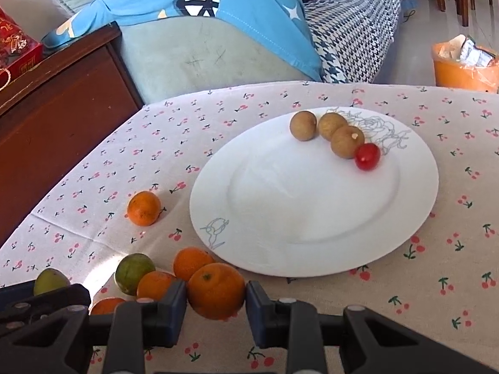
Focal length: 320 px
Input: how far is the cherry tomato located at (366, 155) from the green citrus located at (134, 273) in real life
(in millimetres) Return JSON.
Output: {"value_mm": 195}
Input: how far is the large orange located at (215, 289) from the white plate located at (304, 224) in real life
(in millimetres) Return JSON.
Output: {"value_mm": 109}
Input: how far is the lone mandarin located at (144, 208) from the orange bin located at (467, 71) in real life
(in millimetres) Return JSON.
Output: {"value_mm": 687}
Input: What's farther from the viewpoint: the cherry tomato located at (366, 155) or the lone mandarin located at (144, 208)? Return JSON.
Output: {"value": "lone mandarin"}
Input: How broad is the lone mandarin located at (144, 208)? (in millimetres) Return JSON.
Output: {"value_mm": 31}
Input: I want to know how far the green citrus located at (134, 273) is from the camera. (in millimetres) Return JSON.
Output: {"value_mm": 218}
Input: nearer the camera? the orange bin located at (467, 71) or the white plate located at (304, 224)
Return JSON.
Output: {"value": "white plate"}
